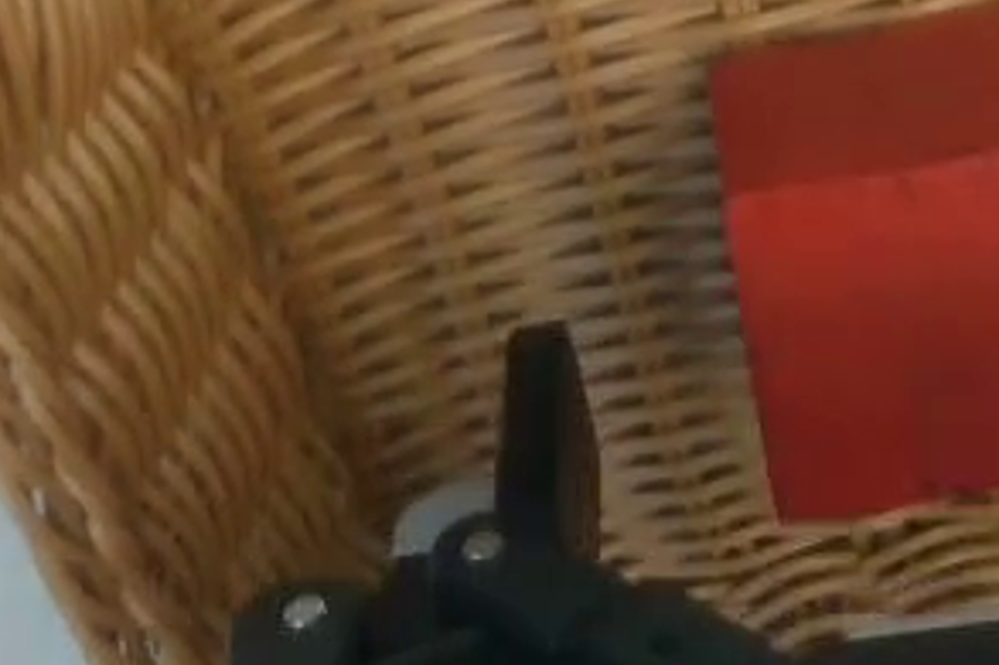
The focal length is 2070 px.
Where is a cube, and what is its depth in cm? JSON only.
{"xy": [918, 254], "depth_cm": 26.0}
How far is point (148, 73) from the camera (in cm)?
29.0
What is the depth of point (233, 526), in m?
0.306
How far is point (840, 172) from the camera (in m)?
0.257
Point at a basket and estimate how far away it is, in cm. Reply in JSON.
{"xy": [5, 185], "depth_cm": 26.3}
